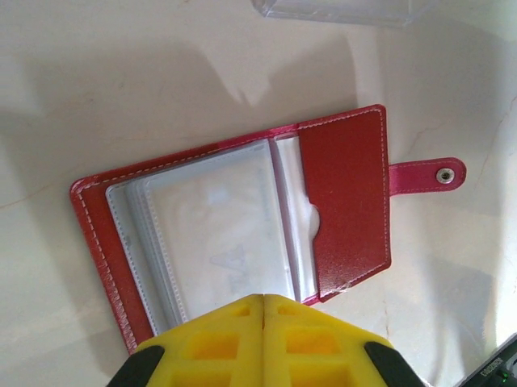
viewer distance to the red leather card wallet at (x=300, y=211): 16.2cm.
